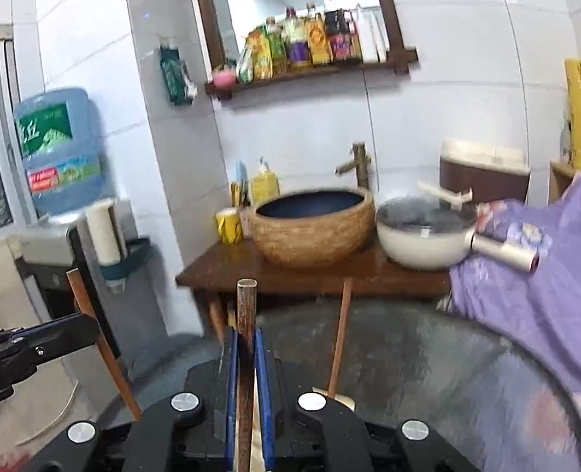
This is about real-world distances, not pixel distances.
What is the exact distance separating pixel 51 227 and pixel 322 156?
95.8 cm

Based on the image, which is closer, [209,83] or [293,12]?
[293,12]

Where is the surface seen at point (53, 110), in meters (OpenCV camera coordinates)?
(-0.667, -0.379, 0.745)

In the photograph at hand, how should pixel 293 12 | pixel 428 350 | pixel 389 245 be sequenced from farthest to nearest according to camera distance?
1. pixel 293 12
2. pixel 389 245
3. pixel 428 350

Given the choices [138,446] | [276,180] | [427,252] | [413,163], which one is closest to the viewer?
[138,446]

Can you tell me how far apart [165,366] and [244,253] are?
0.56 metres

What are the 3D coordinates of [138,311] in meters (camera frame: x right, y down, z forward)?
(-0.518, 0.261, 1.054)

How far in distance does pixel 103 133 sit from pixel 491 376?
4.022 feet

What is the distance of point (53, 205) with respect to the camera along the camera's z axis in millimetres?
847

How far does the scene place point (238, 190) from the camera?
1.28m

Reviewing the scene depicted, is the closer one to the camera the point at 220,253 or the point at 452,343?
the point at 452,343

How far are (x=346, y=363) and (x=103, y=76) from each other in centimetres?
107.3

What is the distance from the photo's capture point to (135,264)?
93.4 centimetres

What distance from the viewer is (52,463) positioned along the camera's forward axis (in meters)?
0.04

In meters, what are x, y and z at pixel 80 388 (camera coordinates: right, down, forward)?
(-0.849, 0.633, 1.083)

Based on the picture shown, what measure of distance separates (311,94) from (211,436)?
1.22m

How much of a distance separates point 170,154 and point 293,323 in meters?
0.67

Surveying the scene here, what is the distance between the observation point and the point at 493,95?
951 millimetres

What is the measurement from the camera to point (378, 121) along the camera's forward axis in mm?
1113

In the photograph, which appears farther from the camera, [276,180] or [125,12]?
[276,180]

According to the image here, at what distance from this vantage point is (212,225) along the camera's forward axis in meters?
1.23

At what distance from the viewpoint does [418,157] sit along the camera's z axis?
3.664 ft

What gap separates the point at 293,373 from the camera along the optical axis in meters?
0.09
